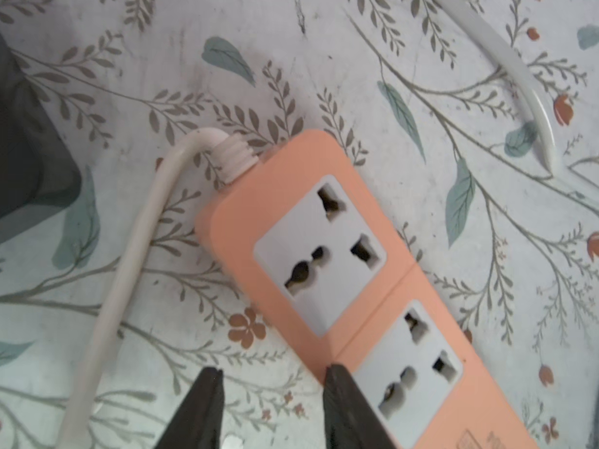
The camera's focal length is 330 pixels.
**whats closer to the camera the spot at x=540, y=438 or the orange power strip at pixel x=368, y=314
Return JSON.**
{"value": "orange power strip at pixel x=368, y=314"}

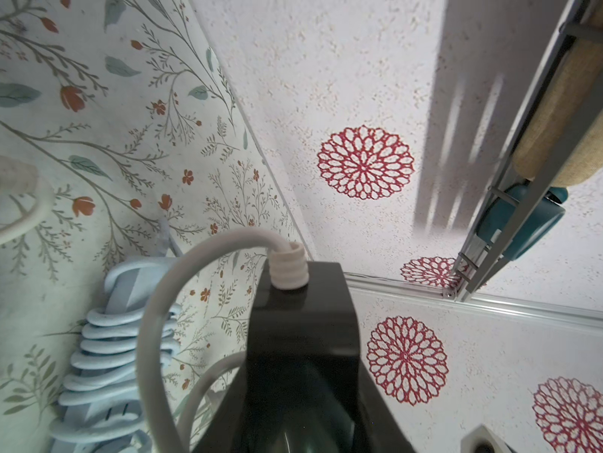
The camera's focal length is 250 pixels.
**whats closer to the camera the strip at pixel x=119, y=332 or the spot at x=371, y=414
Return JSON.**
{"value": "spot at x=371, y=414"}

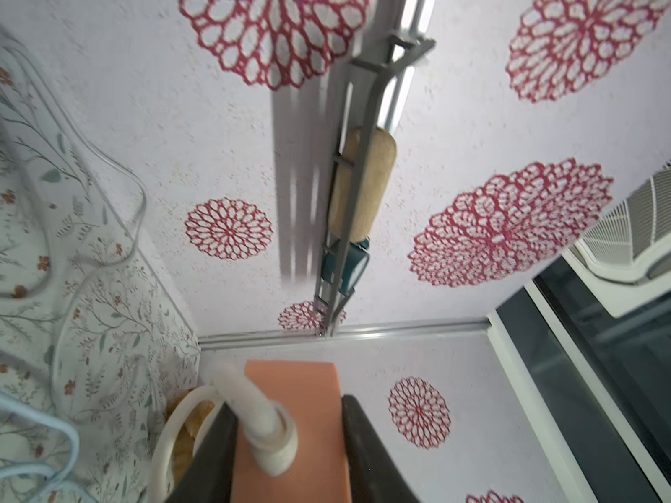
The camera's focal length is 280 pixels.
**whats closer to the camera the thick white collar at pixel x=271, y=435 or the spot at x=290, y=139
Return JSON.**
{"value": "thick white collar at pixel x=271, y=435"}

